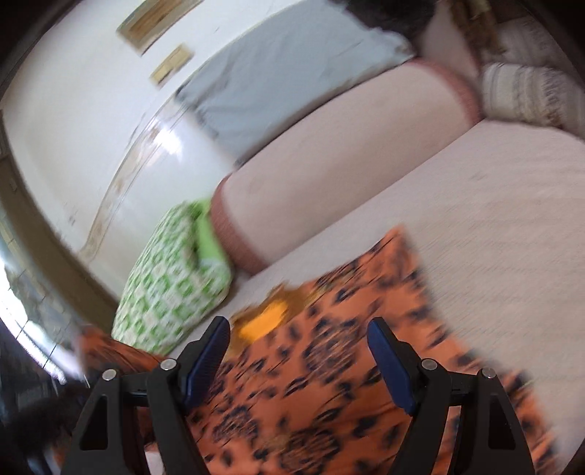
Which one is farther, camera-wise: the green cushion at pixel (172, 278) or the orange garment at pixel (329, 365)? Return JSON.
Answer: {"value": "green cushion"}
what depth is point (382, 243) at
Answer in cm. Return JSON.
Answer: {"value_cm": 24.6}
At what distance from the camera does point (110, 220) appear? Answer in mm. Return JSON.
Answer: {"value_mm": 773}
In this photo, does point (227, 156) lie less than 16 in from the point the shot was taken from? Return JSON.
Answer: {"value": false}
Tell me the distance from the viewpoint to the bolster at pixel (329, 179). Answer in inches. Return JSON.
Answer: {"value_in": 17.5}
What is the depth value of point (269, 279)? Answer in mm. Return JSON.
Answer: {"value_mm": 466}
